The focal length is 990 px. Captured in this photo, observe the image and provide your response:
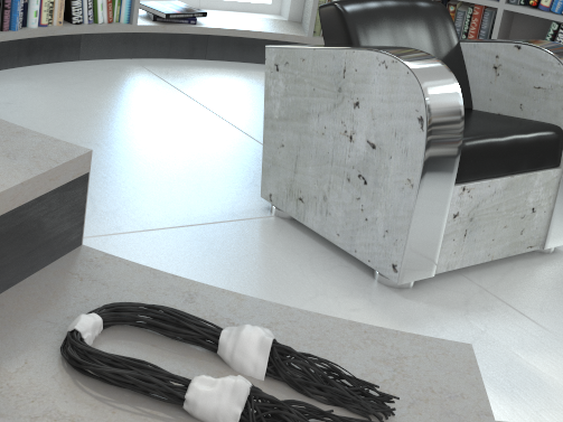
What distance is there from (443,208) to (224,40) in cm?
241

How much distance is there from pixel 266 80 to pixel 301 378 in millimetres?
1949

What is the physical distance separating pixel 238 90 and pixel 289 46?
4.94 feet

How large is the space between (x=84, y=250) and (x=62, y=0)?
3053mm

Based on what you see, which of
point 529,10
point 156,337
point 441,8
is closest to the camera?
point 156,337

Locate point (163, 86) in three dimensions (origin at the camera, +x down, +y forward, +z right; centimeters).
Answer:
(-56, 446, -53)

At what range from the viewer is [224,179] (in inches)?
138

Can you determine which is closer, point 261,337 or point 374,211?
point 261,337

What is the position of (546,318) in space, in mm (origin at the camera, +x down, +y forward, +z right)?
(297, 2933, 745)

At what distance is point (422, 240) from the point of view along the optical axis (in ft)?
9.43

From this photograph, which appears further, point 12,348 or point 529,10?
point 529,10

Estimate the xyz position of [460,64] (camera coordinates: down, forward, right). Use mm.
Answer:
(-502, 3418, 610)

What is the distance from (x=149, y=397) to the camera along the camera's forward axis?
1320 millimetres

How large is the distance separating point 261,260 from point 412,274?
17.2 inches

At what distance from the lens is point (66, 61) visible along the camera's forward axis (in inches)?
181

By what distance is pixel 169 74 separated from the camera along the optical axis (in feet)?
15.3

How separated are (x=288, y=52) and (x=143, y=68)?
172 centimetres

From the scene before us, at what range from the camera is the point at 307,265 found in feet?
9.80

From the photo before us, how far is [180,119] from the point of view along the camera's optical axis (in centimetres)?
407

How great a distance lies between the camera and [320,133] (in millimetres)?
3052

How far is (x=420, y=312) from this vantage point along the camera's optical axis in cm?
283

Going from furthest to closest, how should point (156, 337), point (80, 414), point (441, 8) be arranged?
1. point (441, 8)
2. point (156, 337)
3. point (80, 414)

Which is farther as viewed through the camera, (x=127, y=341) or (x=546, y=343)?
(x=546, y=343)
